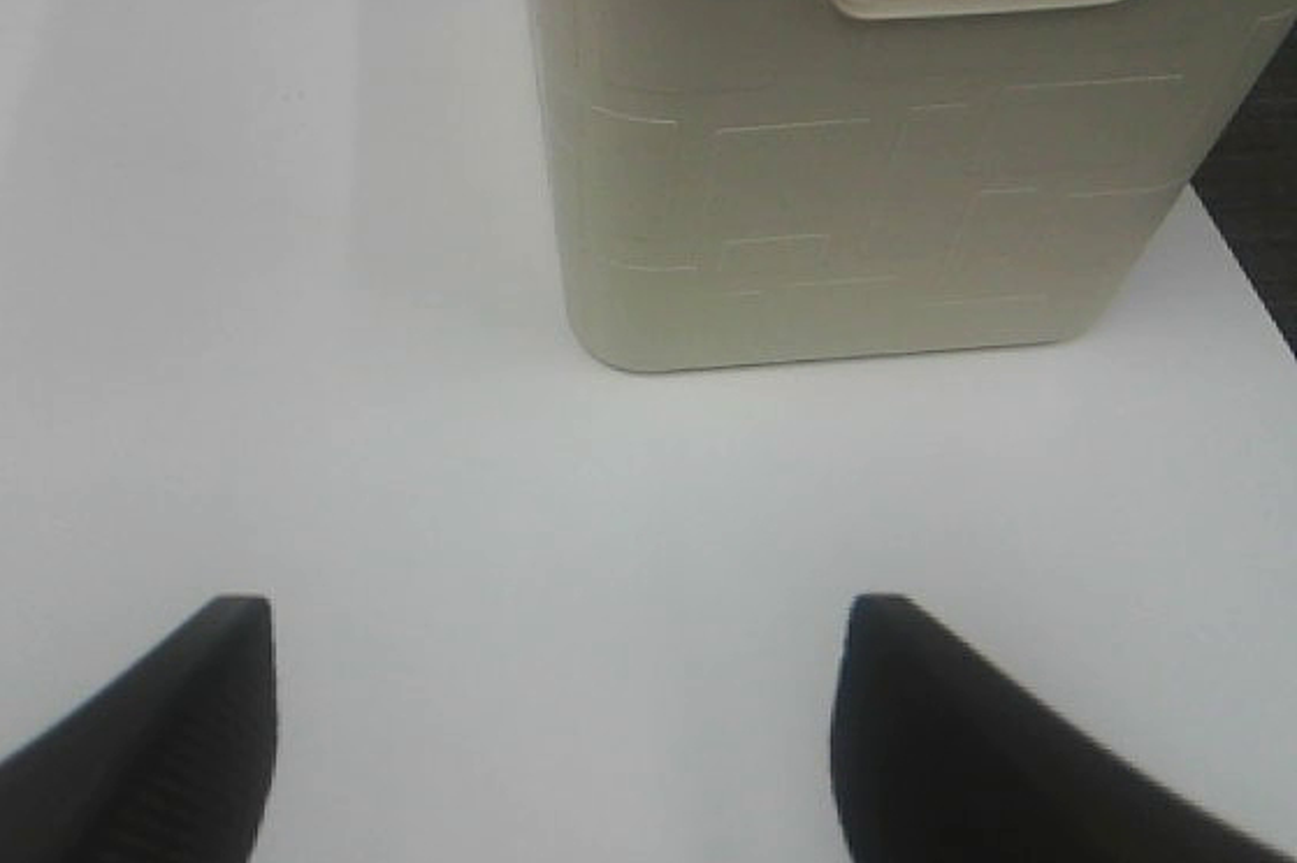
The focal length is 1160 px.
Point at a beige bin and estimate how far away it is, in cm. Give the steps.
Pixel: (875, 107)
Edges: (546, 117), (1228, 117)
Span in the image = 1228 − 546 = 682 px
Actual span ≈ 20.6 cm
Depth = focal length × actual span / span in the image = 1160 × 20.6 / 682 = 35.0 cm
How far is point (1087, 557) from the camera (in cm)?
41.1
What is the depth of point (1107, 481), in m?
0.433
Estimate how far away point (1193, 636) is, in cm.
39.1
